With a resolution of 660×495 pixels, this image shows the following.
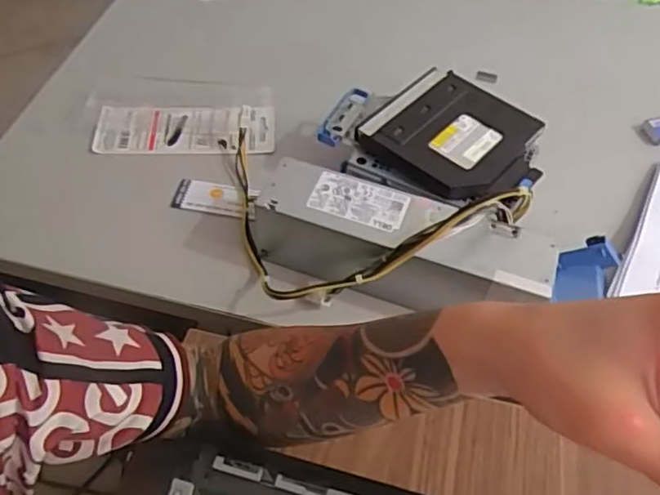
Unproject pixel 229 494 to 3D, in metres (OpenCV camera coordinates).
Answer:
(-0.071, 0.176, 0.437)

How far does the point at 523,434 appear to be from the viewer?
0.467m

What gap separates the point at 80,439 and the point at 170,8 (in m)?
0.687

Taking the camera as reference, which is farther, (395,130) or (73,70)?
(73,70)

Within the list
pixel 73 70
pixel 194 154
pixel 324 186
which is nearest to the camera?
pixel 324 186

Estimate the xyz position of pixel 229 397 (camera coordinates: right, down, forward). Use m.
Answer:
(-0.064, 0.095, 0.389)

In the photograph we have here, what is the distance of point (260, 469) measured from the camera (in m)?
0.367

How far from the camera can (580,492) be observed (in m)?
0.456

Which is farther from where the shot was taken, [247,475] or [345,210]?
[345,210]

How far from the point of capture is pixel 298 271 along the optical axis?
21.85 inches

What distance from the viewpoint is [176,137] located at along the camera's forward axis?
66.9 centimetres

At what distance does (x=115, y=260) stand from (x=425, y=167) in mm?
295

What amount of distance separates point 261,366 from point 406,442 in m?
0.161

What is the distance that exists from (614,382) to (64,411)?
27.4 cm

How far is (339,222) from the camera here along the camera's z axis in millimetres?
497

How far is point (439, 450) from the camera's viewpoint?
1.542ft

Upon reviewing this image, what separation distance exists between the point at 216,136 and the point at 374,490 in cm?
42.8

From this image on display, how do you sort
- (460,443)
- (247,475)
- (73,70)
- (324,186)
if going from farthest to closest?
(73,70) > (324,186) > (460,443) > (247,475)

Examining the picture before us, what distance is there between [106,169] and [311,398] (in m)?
0.390

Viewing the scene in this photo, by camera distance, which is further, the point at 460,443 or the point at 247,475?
the point at 460,443

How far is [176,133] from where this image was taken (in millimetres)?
670

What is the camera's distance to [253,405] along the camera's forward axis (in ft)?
1.232

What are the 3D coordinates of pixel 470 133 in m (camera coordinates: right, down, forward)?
(0.133, -0.107, 0.578)
